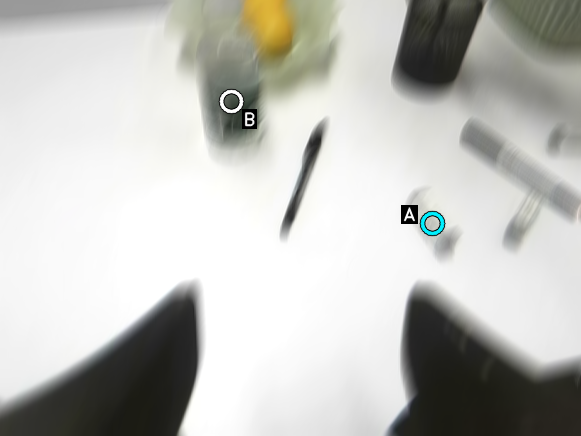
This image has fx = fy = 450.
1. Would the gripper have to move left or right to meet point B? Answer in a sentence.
Relative to the end effector, point B falls on the left.
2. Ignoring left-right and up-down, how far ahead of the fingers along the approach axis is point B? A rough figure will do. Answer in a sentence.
The remaining forward travel before the fingers are even with point B is 324 millimeters.
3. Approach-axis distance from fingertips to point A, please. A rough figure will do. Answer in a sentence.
Point A lies ahead of the gripper tips, along the gripper axis, by 283 millimeters.
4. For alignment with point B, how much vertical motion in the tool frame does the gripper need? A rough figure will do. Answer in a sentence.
The up/down offset of point B from the tool axis, in the gripper frame, is 11 millimeters up.
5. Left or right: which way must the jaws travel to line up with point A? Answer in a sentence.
Point A lies to the gripper's right.
